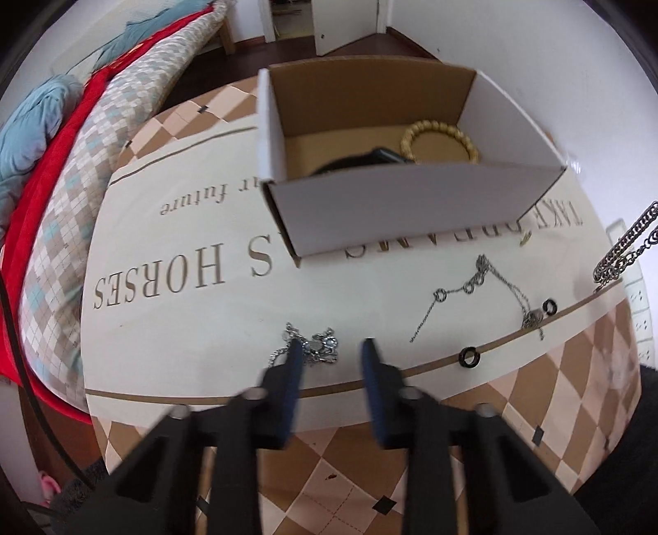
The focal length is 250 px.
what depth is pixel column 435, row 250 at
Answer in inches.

Roughly 6.1 in.

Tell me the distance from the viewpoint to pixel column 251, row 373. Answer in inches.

Roughly 5.3 in.

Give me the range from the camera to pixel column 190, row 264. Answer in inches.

Roughly 6.2 in.

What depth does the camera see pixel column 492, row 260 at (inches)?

Roughly 6.0 in.

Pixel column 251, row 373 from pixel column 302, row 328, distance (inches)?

Roughly 1.6 in.

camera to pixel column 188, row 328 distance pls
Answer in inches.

Roughly 5.7 in.

